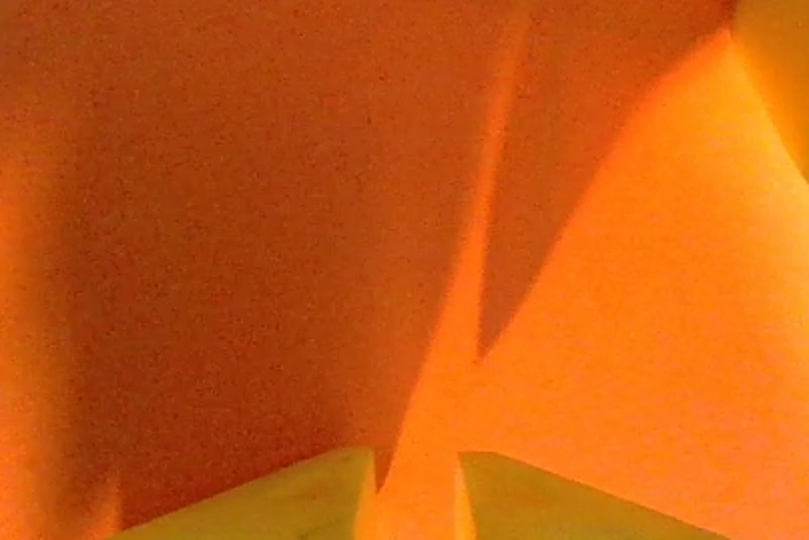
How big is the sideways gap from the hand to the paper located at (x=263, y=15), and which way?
left 0.015 m
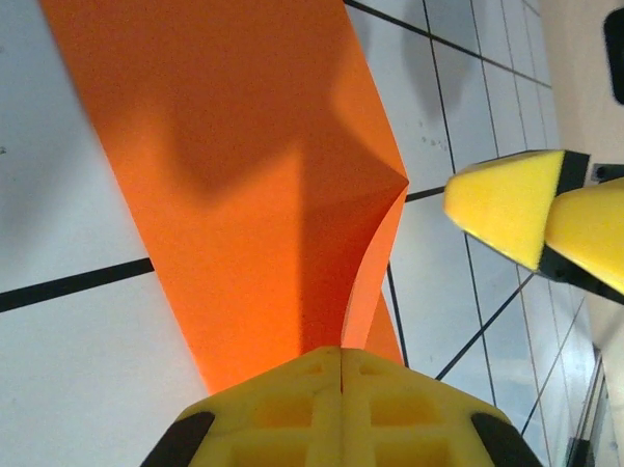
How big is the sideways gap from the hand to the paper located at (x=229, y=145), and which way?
left 0.033 m
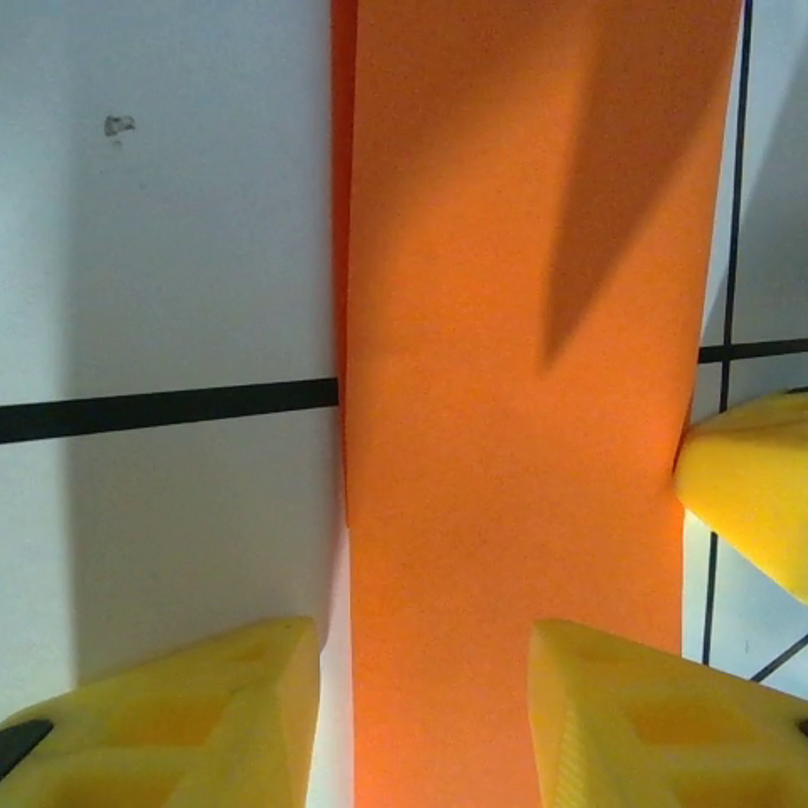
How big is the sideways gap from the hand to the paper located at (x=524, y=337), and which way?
right 0.017 m
